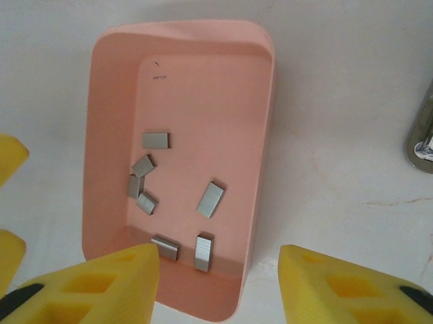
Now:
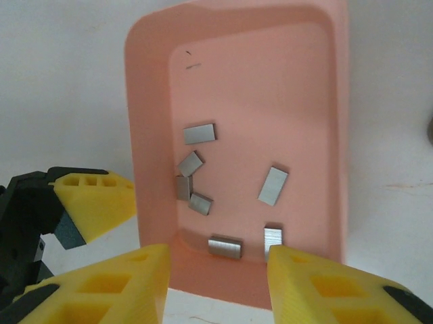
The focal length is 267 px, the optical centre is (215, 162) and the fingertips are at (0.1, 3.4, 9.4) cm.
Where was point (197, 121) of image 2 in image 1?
[155, 128]
